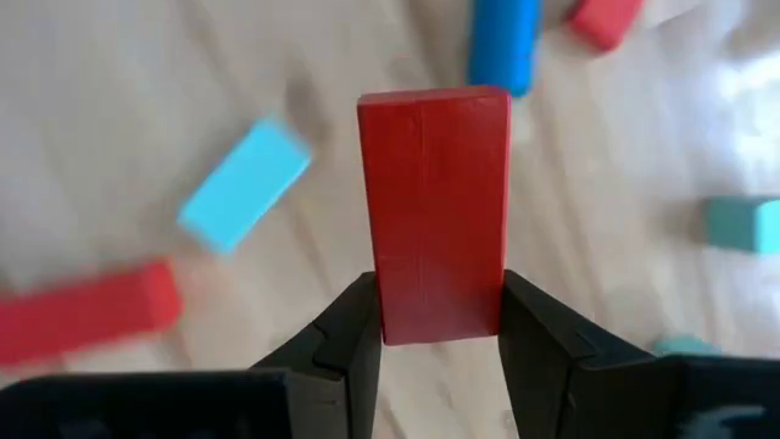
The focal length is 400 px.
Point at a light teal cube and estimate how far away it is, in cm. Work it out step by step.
Location: (744, 217)
Opposite edges: (742, 196), (742, 249)
Size in pixels = 249 − 196 = 53 px
True size ≈ 3.0 cm
Depth = focal length × true size ÷ size in pixels = 400 × 3.0 ÷ 53 = 22.6 cm
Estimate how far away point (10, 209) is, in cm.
17.9
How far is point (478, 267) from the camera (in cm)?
9.0
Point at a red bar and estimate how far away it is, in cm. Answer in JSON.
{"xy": [434, 132], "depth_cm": 7.8}
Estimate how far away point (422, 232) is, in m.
0.09
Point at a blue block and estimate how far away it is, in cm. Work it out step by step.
Location: (263, 165)
Opposite edges: (220, 164), (268, 207)
Size in pixels = √((268 − 220)² + (207 − 164)²) = 64 px
True size ≈ 2.8 cm
Depth = focal length × true size ÷ size in pixels = 400 × 2.8 ÷ 64 = 17.5 cm
